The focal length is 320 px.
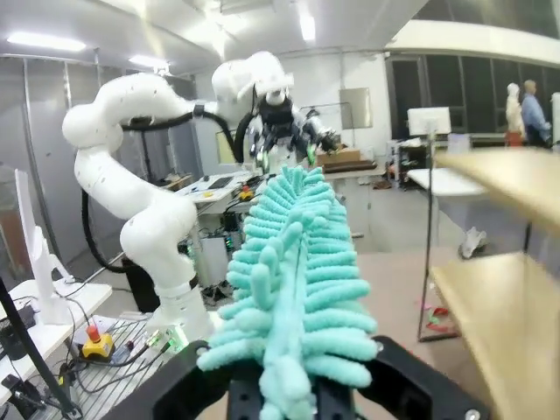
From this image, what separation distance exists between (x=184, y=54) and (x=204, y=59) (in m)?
0.52

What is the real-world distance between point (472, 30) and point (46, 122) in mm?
7652

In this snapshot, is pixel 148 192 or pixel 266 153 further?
pixel 148 192

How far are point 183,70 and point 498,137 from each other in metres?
6.80

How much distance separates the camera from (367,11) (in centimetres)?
367.8

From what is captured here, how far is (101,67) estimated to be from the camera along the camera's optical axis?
347.8cm

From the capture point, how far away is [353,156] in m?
2.23

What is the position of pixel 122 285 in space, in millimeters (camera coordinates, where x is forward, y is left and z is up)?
(3045, 1698, -729)

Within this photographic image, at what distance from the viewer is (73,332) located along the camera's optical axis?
744mm

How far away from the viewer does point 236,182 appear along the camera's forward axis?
253.8cm

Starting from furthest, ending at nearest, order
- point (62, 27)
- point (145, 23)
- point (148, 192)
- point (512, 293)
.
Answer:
point (145, 23) > point (62, 27) > point (148, 192) > point (512, 293)

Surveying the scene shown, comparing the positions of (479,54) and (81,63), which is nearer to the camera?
(81,63)

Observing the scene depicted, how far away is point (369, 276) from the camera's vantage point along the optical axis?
790 millimetres

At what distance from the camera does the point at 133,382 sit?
669 millimetres

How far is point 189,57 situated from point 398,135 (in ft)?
14.45

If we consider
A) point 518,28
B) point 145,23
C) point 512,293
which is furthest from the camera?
point 518,28

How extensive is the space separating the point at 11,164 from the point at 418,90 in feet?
23.57

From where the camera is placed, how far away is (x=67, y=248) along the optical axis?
10.332 ft

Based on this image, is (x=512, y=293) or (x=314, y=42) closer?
(x=512, y=293)

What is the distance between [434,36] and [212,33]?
4.61 metres

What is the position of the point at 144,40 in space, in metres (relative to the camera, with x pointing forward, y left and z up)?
(3.317, 1.724, 2.256)

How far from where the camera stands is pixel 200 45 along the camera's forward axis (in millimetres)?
4036

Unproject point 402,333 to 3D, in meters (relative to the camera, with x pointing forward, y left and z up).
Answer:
(0.560, -0.241, -0.228)
